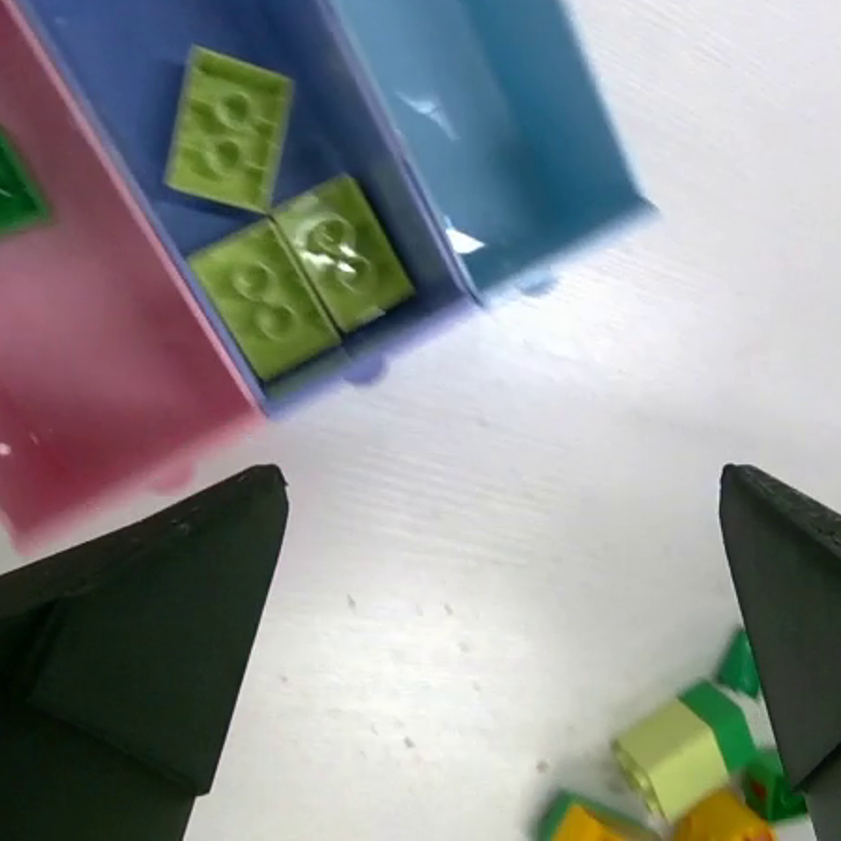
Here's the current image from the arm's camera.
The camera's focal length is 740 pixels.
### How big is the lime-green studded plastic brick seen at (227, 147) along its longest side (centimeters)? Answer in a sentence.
Along its longest axis, the lime-green studded plastic brick seen at (227, 147) measures 4.6 cm.

